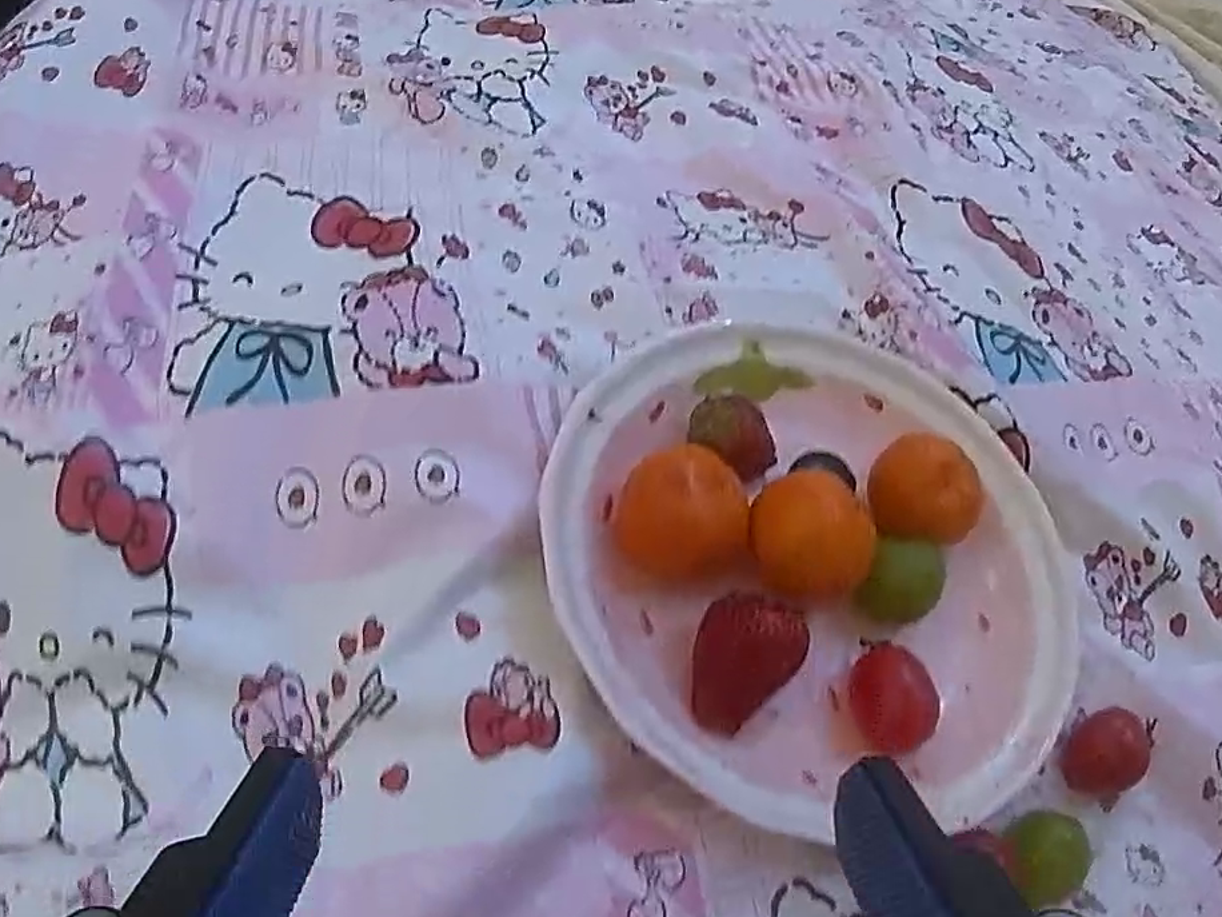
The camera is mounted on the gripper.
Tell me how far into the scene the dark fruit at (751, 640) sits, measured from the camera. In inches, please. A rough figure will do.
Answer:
9 inches.
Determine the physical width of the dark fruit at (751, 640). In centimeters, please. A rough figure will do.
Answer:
3 centimeters.
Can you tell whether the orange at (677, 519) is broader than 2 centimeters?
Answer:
Yes.
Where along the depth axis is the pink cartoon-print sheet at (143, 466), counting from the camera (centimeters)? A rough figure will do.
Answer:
23 centimeters.
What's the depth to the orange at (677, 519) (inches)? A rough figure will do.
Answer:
10 inches.
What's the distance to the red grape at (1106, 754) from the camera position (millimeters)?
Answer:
236 millimeters.
